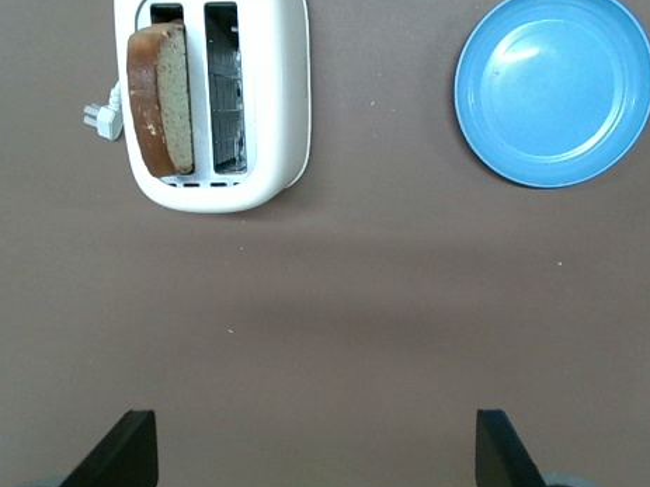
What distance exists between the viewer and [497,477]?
0.127 m

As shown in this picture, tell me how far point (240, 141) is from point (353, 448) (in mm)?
394

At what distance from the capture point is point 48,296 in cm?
64.7

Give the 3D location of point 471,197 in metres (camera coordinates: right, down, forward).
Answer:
(0.157, -0.050, 0.574)

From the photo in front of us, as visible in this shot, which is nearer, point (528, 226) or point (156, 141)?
point (156, 141)

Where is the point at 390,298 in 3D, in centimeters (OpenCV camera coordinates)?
(7.4, 6.1, 61.1)

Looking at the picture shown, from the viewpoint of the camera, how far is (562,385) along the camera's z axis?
0.620m

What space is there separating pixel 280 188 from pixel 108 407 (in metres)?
0.398

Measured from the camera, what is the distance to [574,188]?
0.562m

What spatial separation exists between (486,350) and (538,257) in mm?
121

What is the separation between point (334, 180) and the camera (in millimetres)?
583

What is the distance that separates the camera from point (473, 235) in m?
0.585

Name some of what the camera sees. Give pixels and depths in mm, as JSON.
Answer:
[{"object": "toaster", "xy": [271, 58], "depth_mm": 405}, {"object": "blue plate", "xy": [555, 84], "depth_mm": 532}]

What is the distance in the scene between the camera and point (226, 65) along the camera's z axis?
469mm

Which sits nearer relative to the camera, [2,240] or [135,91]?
[135,91]

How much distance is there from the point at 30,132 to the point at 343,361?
0.429 m

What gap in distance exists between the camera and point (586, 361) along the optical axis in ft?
2.002

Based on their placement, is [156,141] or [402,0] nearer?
[156,141]
